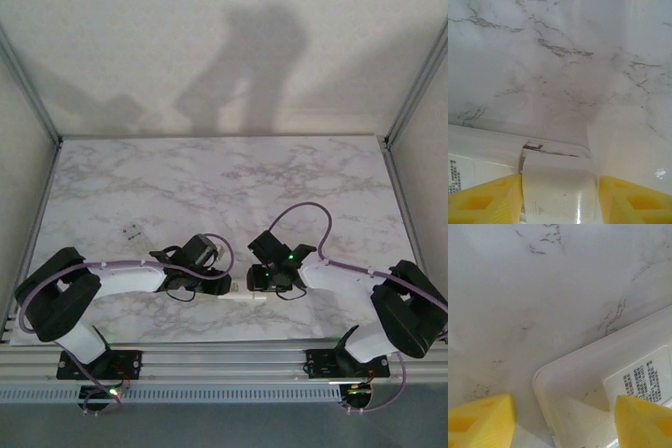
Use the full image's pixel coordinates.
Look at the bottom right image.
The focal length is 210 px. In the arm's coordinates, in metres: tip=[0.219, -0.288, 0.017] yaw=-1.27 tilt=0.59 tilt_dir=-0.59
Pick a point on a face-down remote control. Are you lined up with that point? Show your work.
Face-down remote control: at (632, 378)
Where the gripper would land: (565, 404)
Error right in the image: about 0.030 m
Error up in the image: about 0.012 m
Image right, in the arm's axes = (cos(yaw), sin(yaw)) = (cos(-1.27), sin(-1.27)) = (0.296, -0.955)
Image up, in the arm's axes = (-sin(yaw), cos(yaw)) = (0.955, 0.296)
Move = error right * image right + error up * image up = 0.030 * (0.296, -0.955) + 0.012 * (0.955, 0.296) = (0.020, -0.025) m
New position = tip + move = (0.219, -0.288) + (0.020, -0.025) = (0.239, -0.313) m
Length of the move = sqrt(0.020^2 + (-0.025)^2) = 0.032 m
Lined up (within 0.02 m)? 0.032 >= 0.02, so no
